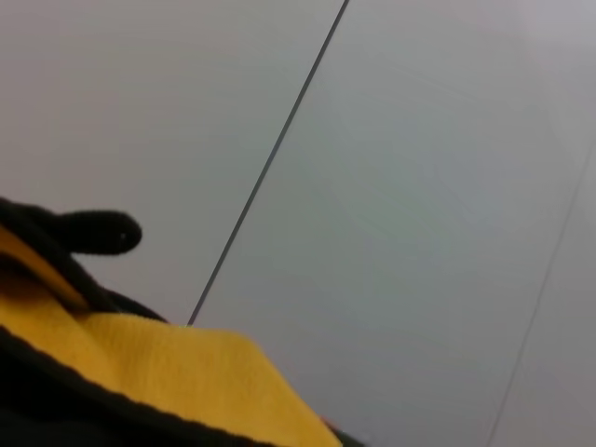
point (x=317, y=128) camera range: 48 centimetres.
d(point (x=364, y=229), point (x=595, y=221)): 34 centimetres.
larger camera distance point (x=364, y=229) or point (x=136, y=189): Point (x=364, y=229).
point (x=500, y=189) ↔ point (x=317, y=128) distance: 24 centimetres.
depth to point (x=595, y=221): 69 centimetres.
